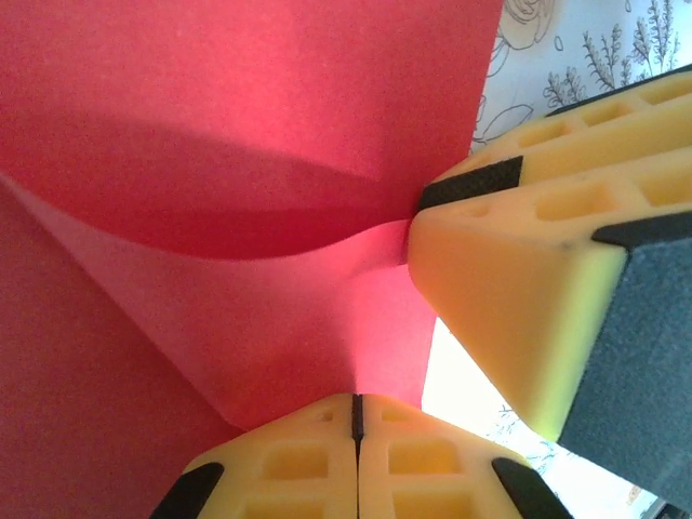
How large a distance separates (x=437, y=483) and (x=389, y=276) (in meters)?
0.041

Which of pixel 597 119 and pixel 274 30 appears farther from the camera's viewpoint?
pixel 597 119

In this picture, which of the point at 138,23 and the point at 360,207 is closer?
the point at 138,23

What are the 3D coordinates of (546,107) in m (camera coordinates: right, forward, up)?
(0.053, 0.113, 0.041)

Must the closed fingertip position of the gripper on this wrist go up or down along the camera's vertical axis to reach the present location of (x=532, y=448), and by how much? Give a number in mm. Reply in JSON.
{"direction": "down", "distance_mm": 40}

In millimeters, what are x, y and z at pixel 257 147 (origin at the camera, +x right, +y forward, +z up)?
(-14, 65, 17)

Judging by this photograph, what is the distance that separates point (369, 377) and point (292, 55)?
0.066 meters

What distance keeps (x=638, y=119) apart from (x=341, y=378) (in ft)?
0.244

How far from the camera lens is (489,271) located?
2.51 inches

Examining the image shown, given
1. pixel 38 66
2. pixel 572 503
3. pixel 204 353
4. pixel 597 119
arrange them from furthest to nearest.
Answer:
pixel 572 503 → pixel 597 119 → pixel 204 353 → pixel 38 66

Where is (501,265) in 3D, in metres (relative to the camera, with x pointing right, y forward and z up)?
(0.022, 0.061, -0.001)

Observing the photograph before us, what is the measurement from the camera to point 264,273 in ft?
0.228

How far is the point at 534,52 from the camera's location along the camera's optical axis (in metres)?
0.104

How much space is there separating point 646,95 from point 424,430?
8.0cm

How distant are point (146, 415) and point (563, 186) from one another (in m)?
0.074

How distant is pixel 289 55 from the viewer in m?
0.064

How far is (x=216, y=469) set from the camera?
6.2 centimetres

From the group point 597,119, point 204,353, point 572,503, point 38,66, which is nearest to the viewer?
point 38,66

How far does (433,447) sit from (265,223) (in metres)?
0.046

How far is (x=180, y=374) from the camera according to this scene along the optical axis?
6.7cm

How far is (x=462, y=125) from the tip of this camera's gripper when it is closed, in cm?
6.9

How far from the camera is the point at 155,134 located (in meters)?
0.056

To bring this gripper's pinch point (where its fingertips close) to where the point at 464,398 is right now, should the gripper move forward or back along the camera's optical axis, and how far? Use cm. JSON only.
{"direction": "forward", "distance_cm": 3.2}

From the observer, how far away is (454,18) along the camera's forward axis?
0.279 ft

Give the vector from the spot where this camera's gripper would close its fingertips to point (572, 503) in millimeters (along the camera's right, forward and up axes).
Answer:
(112, 120, -90)

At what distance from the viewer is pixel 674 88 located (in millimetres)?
82

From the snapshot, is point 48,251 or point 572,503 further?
point 572,503
